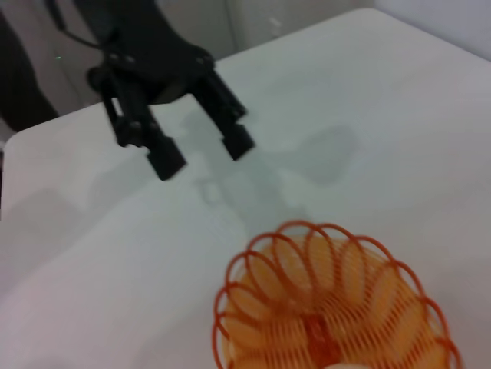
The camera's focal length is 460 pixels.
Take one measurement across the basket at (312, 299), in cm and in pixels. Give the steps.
Physical span ~ 13.3 cm
Opposite edges: (217, 294), (425, 294)
Span in the image = 425 - 217 = 208 px
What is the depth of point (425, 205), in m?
0.425
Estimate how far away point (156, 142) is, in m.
0.273
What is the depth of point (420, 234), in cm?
40.1
